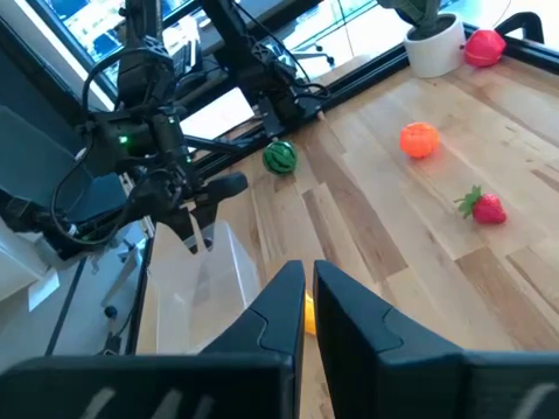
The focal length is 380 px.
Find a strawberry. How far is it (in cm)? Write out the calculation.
Pixel: (480, 205)
Edge pixels: (469, 192), (494, 223)
Span in pixels = sqrt((494 - 469)^2 + (223 - 192)^2) = 40 px
True span: about 4.3 cm
Depth = focal length * true span / span in pixels = 380 * 4.3 / 40 = 40.9 cm
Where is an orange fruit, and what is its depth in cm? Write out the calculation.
Pixel: (420, 138)
Edge pixels: (399, 140), (438, 140)
Span in pixels = 438 - 399 = 39 px
True span: about 5.3 cm
Depth = focal length * true span / span in pixels = 380 * 5.3 / 39 = 51.6 cm
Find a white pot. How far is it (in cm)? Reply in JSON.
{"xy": [435, 53], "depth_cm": 65.8}
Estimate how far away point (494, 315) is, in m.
0.356
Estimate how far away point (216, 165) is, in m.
0.826
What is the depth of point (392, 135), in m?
0.628
